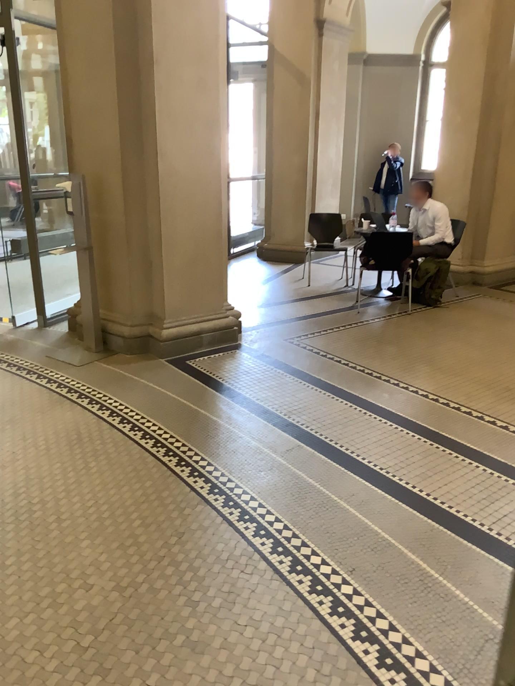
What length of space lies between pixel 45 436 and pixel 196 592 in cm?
150

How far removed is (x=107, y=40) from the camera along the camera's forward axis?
156 inches

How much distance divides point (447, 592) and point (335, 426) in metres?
1.36

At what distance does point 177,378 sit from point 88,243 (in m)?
1.27

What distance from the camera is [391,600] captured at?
2.04 meters

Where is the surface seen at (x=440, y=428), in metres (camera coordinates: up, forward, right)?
(-0.51, 3.32, 1.05)

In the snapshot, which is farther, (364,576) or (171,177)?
(171,177)

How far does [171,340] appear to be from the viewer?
4.52 meters

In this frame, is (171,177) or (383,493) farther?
(171,177)

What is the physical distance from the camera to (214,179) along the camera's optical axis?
430cm

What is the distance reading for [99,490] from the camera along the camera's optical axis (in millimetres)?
2664

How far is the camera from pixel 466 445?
3.12 m

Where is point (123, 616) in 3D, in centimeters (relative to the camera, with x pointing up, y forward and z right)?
(-94, 195, -46)

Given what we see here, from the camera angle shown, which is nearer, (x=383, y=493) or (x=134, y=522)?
(x=134, y=522)

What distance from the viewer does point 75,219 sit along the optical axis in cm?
420

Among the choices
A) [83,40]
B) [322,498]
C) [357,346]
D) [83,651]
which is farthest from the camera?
[357,346]

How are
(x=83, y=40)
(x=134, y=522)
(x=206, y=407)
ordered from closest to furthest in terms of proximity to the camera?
1. (x=134, y=522)
2. (x=206, y=407)
3. (x=83, y=40)

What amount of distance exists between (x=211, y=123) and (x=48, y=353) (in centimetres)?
213

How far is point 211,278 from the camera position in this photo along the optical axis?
459cm

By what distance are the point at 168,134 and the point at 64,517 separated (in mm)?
2786

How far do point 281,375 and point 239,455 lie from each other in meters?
1.17

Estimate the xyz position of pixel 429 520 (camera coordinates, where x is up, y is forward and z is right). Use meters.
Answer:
(-0.78, 2.49, 0.74)

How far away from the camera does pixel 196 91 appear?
13.2 ft
